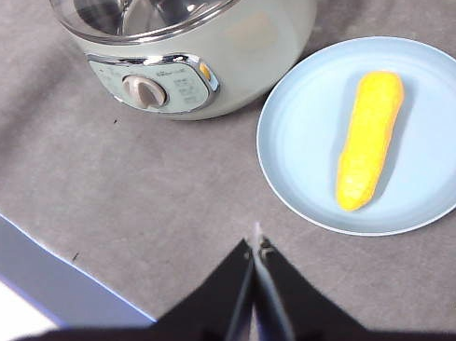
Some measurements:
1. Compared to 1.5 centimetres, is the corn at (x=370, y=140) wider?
yes
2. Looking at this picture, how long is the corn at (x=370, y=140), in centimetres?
around 12.7 centimetres
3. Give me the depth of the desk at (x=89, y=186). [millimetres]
around 452 millimetres
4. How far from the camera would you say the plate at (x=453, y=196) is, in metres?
around 0.336 metres
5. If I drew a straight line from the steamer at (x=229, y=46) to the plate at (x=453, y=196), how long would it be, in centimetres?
around 21.6 centimetres
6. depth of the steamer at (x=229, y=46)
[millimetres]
around 343 millimetres
